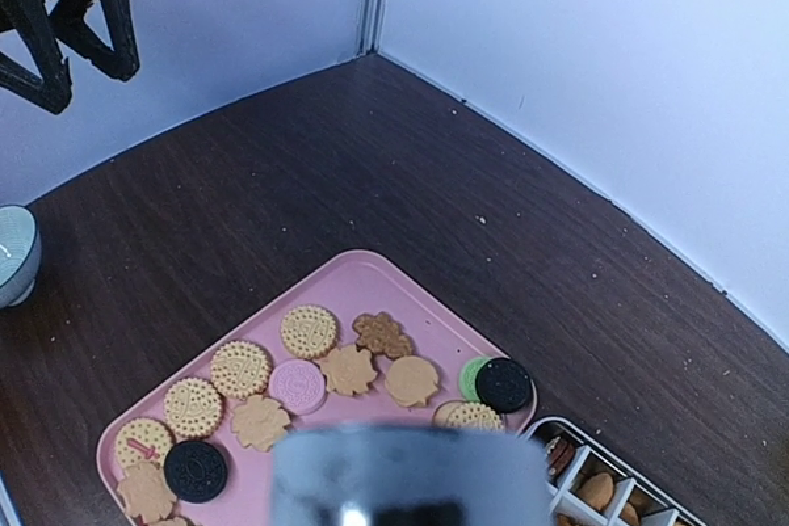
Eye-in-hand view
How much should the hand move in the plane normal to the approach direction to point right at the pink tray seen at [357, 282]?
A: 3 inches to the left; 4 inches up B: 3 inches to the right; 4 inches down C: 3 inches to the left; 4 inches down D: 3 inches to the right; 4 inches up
C
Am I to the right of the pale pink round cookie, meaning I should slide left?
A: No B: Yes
B
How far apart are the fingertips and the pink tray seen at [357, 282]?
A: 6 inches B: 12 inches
B
